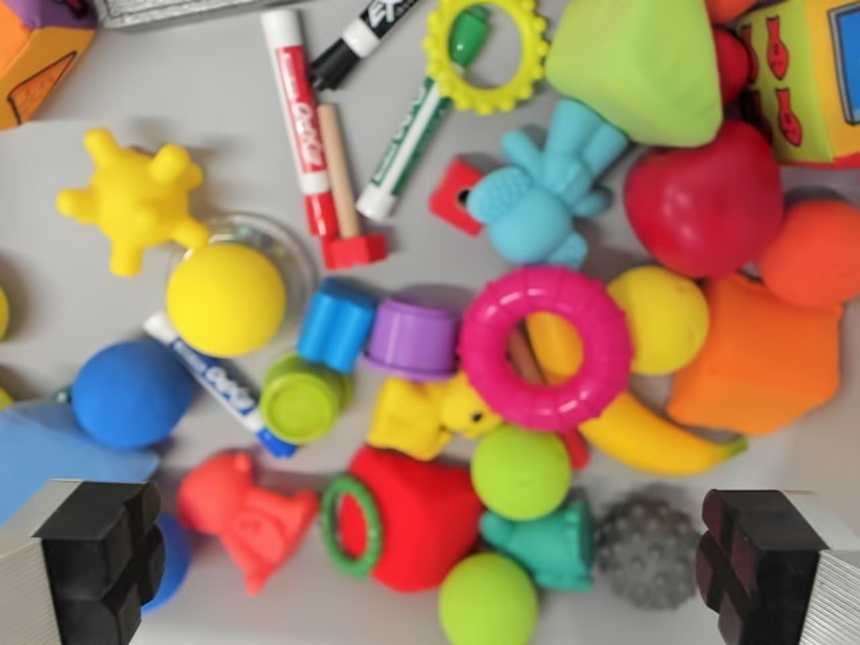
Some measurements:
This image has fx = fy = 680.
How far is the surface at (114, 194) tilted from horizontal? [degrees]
24
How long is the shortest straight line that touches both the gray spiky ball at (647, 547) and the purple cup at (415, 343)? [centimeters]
15
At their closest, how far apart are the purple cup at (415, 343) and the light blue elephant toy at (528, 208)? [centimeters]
4
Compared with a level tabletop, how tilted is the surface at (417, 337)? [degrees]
17
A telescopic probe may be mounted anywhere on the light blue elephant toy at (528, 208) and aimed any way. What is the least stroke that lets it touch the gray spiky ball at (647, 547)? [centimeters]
16
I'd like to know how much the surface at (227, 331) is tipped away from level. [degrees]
17
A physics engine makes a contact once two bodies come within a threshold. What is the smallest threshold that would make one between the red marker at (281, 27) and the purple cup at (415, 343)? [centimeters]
5
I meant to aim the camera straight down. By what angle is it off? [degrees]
18
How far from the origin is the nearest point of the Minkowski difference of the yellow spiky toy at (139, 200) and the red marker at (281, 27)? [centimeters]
5
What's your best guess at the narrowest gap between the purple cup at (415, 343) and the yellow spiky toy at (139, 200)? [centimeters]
10
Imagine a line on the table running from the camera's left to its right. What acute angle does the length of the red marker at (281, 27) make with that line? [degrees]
81
